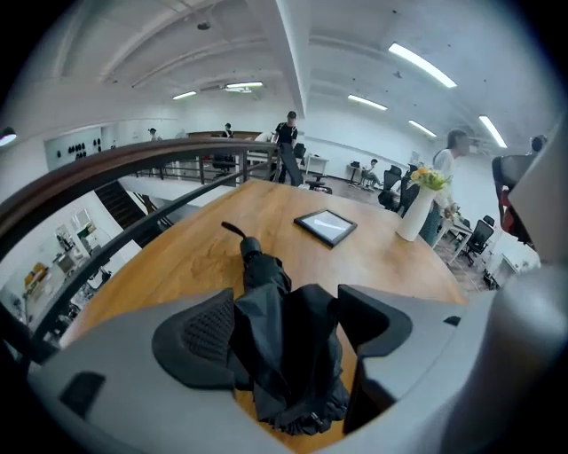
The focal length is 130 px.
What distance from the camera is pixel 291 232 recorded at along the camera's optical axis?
0.386m

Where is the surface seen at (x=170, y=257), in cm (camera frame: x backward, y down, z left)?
(-23.3, 7.1, 24.4)

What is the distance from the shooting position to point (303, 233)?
1.283 feet

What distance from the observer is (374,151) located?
179.71 inches

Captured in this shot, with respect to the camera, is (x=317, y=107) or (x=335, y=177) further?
(x=335, y=177)

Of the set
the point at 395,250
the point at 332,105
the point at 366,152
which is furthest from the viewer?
the point at 366,152

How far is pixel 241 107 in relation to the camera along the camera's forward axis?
4333 mm

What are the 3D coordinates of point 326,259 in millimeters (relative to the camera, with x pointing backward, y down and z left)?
(-314, 85, -100)

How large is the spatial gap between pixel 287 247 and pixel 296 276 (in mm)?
85

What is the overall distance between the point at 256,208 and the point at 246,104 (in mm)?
6301

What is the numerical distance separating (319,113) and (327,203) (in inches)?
217.09

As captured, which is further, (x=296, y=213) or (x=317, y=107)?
(x=317, y=107)

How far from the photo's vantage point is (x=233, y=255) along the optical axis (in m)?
0.278

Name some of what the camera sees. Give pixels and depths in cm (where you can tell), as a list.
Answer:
- bench (382, 257): 34.4 cm
- folded umbrella (263, 293)

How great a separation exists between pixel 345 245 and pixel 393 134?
22.027 feet

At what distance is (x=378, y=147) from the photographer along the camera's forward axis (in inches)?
174.80

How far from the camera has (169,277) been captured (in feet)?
0.642

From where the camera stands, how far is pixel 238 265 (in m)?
0.259
